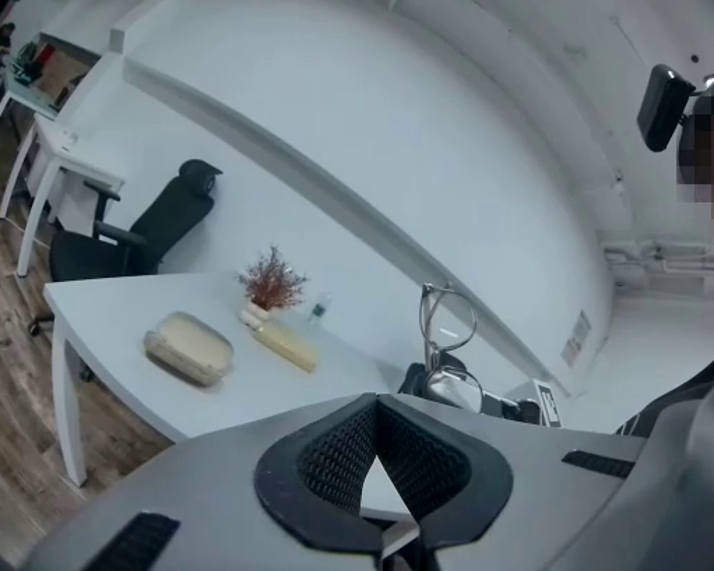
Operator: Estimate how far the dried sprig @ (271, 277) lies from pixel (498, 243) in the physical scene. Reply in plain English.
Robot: My estimate is 1.36 metres.
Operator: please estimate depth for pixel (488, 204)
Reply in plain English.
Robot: Looks like 1.19 metres.
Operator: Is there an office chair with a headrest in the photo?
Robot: Yes, there is a black office chair with a headrest.
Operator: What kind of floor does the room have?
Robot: The floor looks like brown wood planks.
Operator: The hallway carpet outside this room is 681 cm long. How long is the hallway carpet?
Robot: 681 cm
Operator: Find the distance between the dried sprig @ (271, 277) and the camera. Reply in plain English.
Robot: Somewhere near 0.67 metres.
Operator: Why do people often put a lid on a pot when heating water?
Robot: A lid keeps the heat in, so the water boils faster.
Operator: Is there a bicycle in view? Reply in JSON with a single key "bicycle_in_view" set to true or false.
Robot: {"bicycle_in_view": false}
